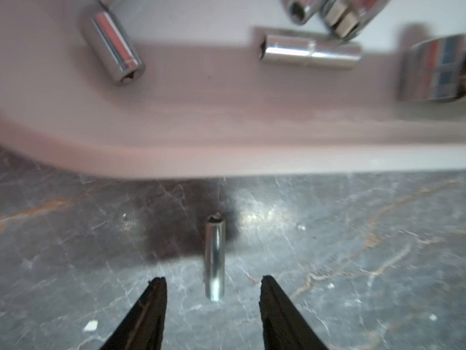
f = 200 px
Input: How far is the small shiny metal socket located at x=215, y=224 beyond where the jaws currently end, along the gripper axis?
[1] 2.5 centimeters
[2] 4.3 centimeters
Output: 1
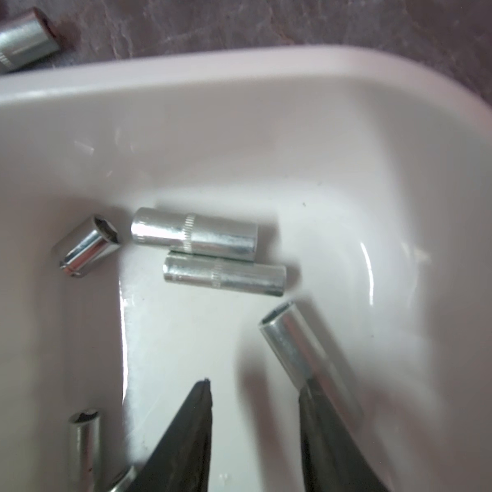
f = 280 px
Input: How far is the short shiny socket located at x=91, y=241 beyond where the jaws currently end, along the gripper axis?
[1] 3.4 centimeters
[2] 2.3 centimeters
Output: 1
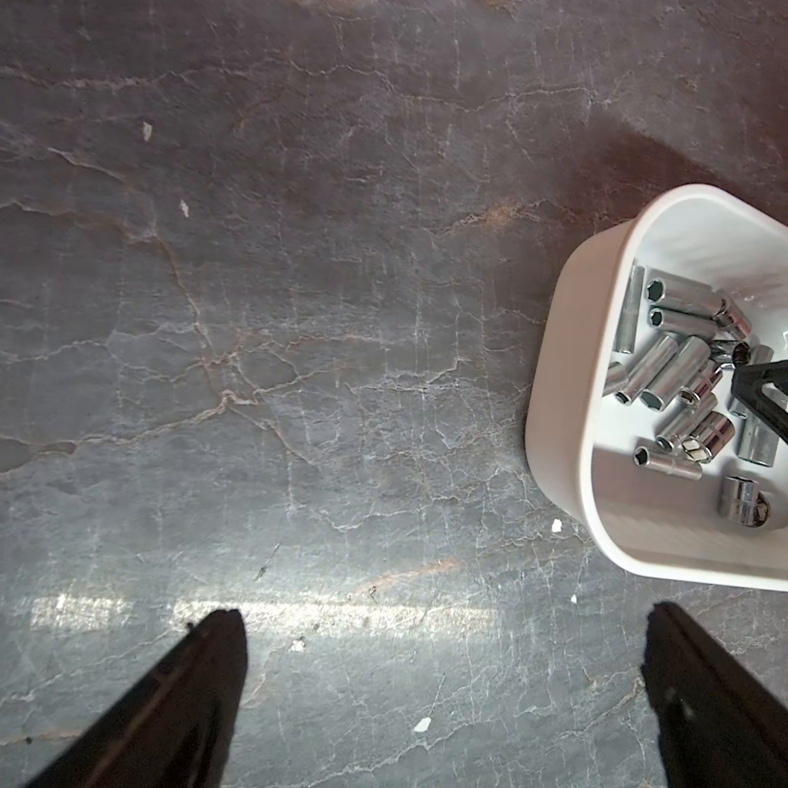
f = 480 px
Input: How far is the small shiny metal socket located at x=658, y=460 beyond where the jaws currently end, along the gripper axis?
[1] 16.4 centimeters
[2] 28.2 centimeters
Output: 1
